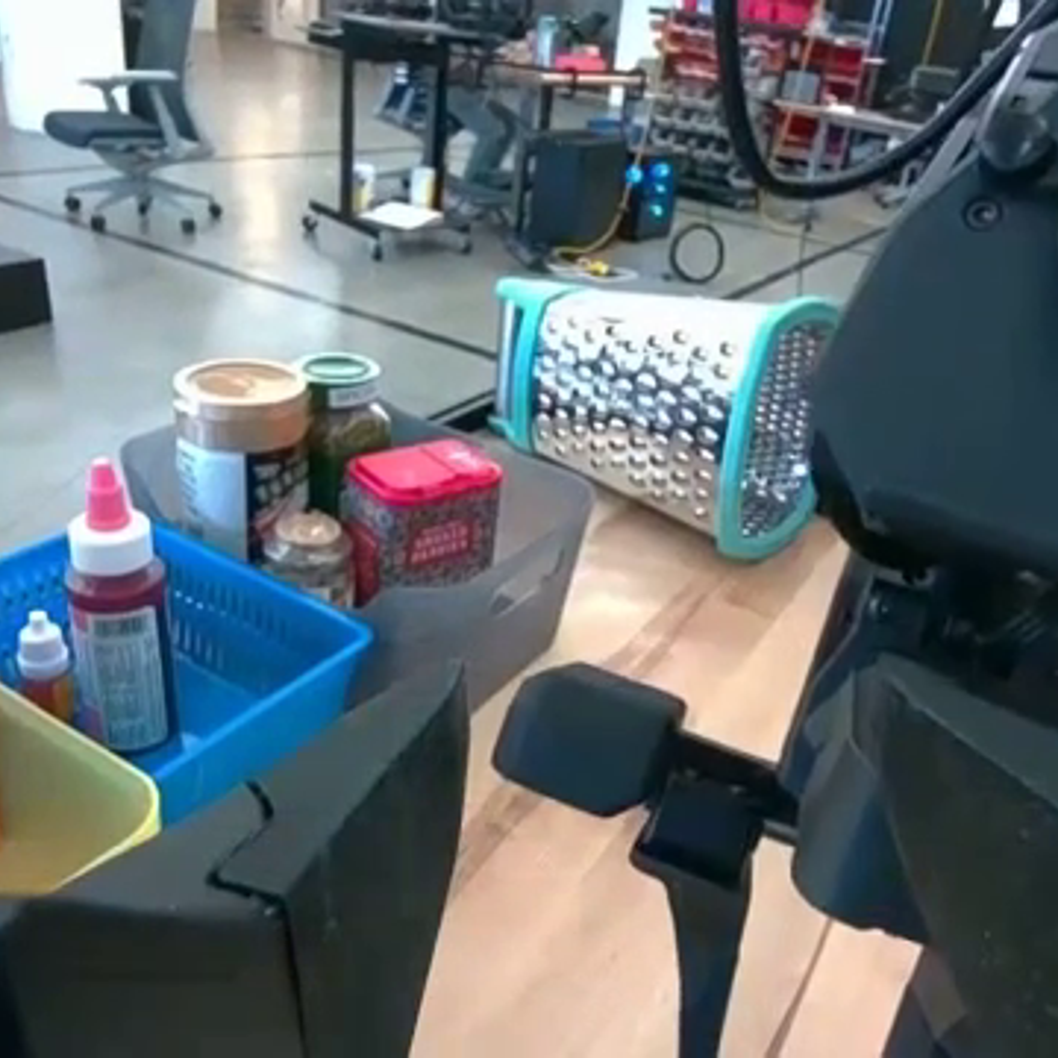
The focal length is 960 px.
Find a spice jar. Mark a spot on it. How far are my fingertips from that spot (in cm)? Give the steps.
Where the fingertips would meet: pixel (675, 703), depth ≈ 11.0 cm
Spice jar: pixel (242, 401), depth ≈ 42.1 cm
Forward = object depth − fingertip depth = 42.1 − 11.0 = 31.1 cm
Right of the fingertips ≈ -16.3 cm
Down from the fingertips ≈ -7.9 cm
Total distance = √(forward² + right² + down²) = √(31.1² + (-16.3)² + (-7.9)²) = 36.0 cm
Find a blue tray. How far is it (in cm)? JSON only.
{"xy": [268, 648], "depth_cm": 40.4}
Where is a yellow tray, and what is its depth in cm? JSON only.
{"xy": [80, 803], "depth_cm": 30.7}
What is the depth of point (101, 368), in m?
2.744
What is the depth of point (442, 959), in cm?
31.8
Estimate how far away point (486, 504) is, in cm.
46.6
